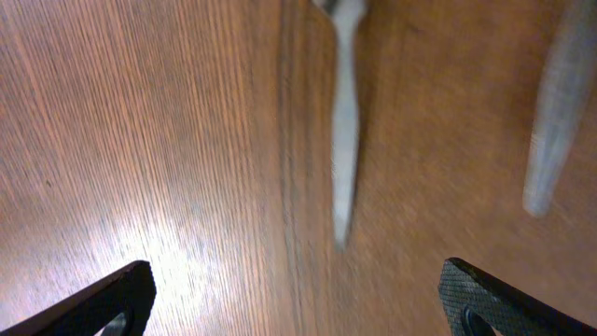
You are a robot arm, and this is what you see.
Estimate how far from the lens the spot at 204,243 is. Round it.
About 6 inches
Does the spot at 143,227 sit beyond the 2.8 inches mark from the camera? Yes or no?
Yes
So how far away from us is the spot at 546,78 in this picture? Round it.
About 5 inches
